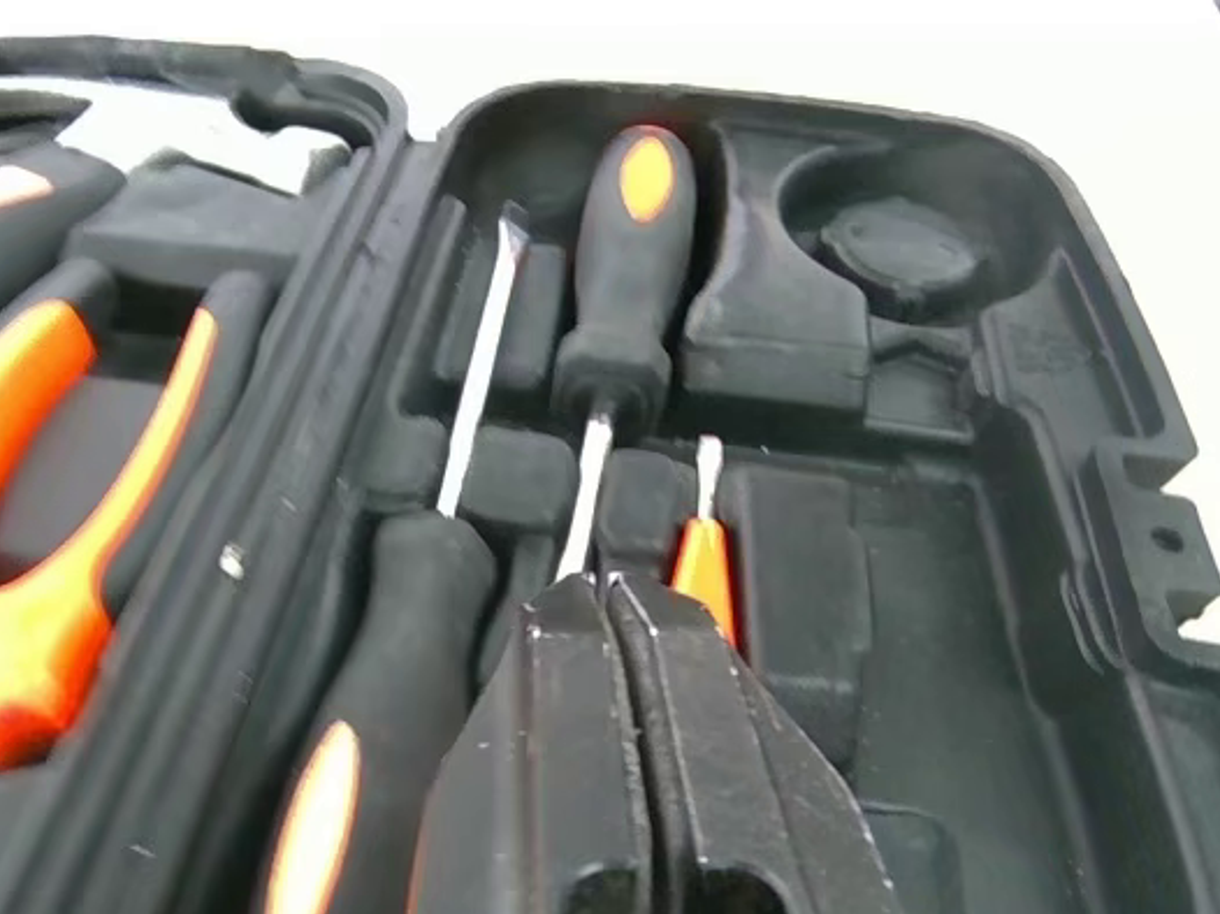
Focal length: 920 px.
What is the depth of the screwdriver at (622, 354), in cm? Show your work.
Actual span ~ 2.0 cm
Edges: (560, 345), (668, 362)
Apparent span = sqrt((668 - 560)**2 + (362 - 345)**2) = 109 px
Distance = focal length * actual span / apparent span = 920 * 2.0 / 109 = 16.9 cm
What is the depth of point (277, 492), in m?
0.14
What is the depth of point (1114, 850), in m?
0.12
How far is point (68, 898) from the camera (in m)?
0.10
